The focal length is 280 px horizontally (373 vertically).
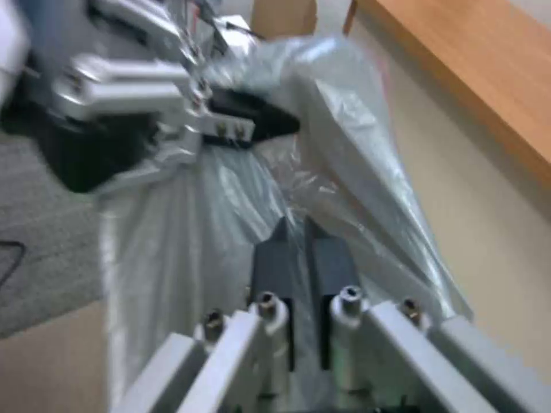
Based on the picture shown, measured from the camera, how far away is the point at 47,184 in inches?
23.16

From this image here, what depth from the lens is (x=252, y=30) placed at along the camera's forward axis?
1165mm

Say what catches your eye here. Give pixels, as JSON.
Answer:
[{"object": "film", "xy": [344, 125]}]

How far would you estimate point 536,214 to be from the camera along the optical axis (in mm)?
236

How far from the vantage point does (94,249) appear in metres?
0.539
